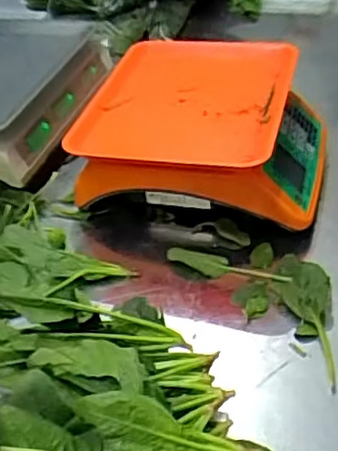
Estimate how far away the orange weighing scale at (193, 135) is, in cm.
78.0
